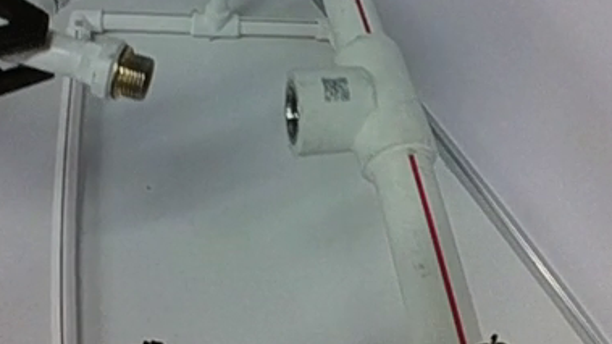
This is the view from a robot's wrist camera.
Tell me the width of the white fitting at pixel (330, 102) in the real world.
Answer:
36 mm.
